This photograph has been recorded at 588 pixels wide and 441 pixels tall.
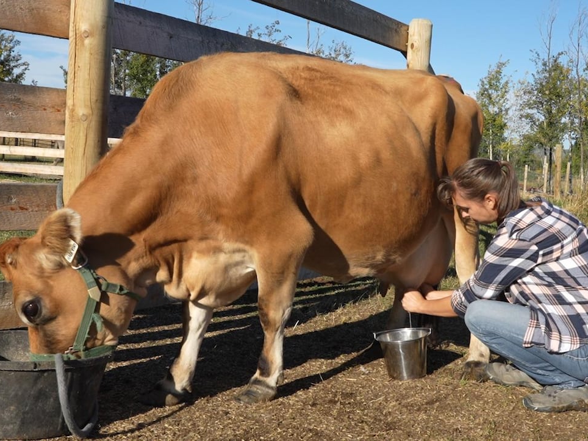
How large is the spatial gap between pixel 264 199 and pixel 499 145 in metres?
34.6

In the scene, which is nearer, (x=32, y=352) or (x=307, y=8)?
(x=32, y=352)

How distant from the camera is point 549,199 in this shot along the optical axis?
59.1 feet

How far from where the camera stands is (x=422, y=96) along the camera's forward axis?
192 inches

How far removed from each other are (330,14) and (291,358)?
3.31 meters

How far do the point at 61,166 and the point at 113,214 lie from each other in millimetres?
16316

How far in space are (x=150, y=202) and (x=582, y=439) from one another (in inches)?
100

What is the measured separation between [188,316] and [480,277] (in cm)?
176

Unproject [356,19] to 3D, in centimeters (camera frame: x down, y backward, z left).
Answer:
(-198, -685, -62)

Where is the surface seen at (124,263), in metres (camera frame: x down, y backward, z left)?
(0.22, -3.65, 0.88)

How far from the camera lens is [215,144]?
380 centimetres

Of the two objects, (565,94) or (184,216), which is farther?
(565,94)

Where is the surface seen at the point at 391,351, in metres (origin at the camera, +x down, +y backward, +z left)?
(0.84, -4.45, -0.63)

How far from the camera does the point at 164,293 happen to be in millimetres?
5259

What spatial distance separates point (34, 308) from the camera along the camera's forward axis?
343cm

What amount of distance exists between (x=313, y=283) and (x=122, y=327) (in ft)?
14.3

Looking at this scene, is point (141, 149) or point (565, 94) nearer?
point (141, 149)

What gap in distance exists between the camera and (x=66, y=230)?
3.32 metres

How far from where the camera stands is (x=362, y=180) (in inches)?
171

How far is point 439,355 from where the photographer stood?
5133 millimetres

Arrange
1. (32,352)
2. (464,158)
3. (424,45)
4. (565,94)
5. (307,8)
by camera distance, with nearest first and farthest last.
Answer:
1. (32,352)
2. (464,158)
3. (307,8)
4. (424,45)
5. (565,94)

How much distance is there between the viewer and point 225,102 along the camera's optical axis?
3901mm

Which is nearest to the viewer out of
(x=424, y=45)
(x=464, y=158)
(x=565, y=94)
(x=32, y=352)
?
(x=32, y=352)
